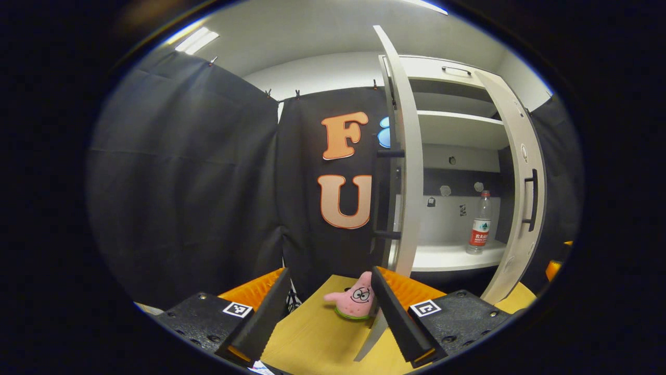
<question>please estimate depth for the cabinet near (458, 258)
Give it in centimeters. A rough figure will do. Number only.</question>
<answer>34</answer>
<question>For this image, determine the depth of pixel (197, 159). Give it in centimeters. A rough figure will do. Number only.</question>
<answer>47</answer>
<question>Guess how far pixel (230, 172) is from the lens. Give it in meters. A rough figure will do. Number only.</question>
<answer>0.63</answer>
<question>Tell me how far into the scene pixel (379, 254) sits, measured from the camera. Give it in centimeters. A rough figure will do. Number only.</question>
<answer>78</answer>
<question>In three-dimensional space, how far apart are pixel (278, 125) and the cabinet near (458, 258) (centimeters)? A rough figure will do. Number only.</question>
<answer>118</answer>
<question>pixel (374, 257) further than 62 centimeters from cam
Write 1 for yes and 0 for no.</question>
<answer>1</answer>
